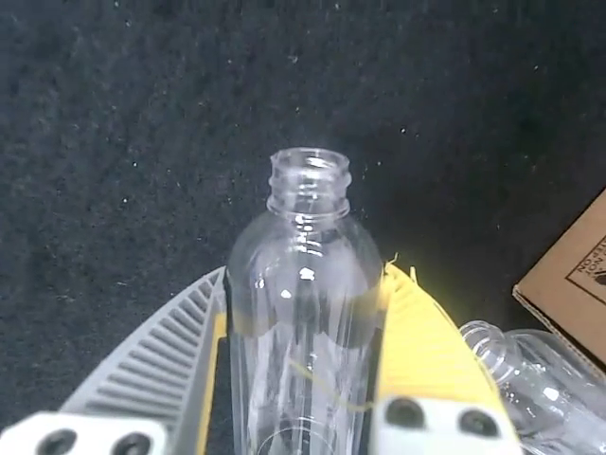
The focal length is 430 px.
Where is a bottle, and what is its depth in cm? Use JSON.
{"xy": [306, 267], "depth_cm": 11.1}
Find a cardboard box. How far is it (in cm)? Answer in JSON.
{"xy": [562, 291], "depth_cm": 13.9}
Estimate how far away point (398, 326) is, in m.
0.102
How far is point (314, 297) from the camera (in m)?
0.110
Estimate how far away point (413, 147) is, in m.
0.140
